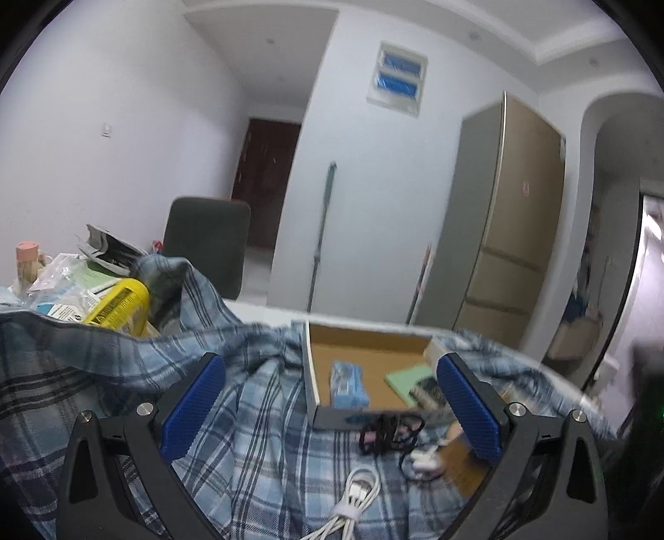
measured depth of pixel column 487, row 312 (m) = 1.09
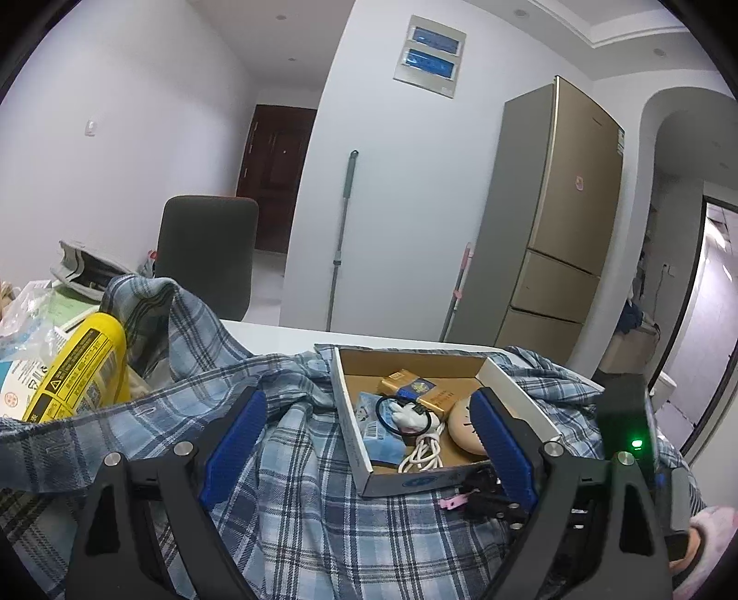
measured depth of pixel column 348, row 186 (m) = 1.26
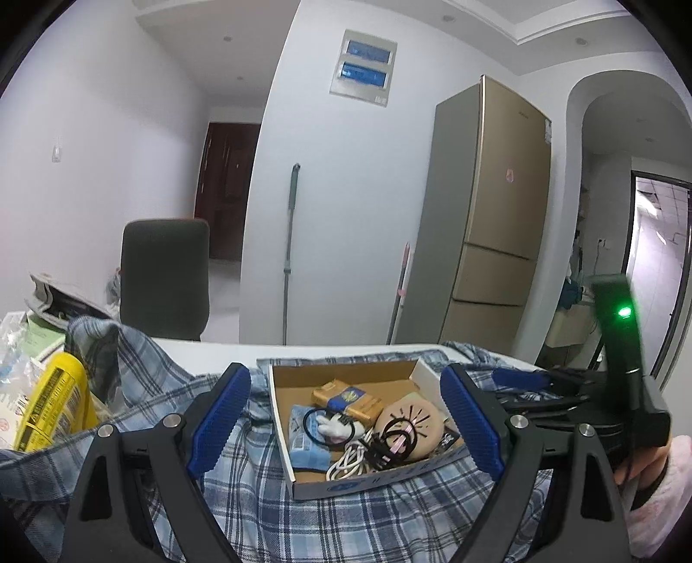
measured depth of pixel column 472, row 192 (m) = 0.97
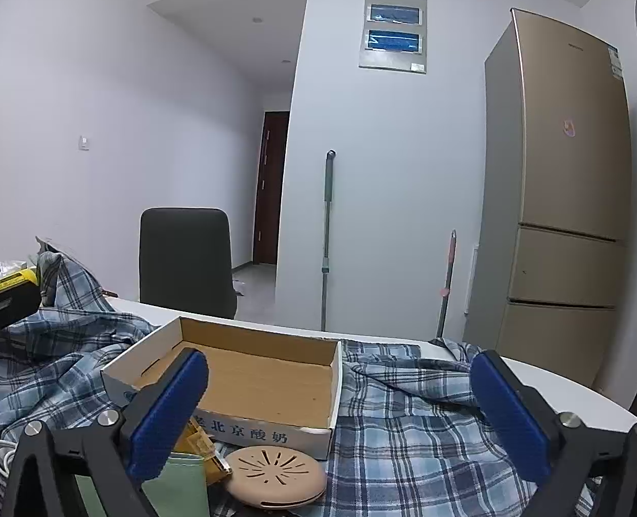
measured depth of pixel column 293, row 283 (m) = 1.55
